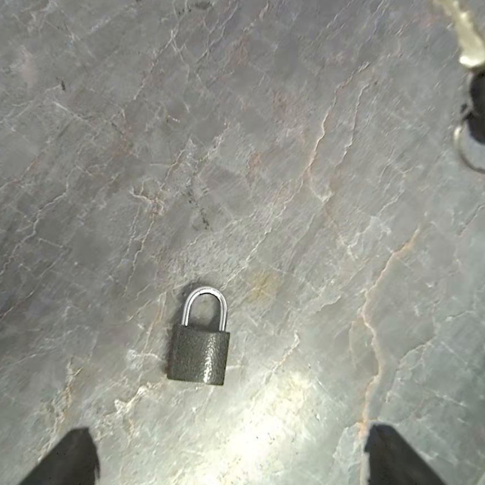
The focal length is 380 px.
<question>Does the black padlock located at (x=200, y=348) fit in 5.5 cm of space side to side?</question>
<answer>yep</answer>
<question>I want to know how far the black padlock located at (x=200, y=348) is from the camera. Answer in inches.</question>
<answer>about 8.3 in</answer>
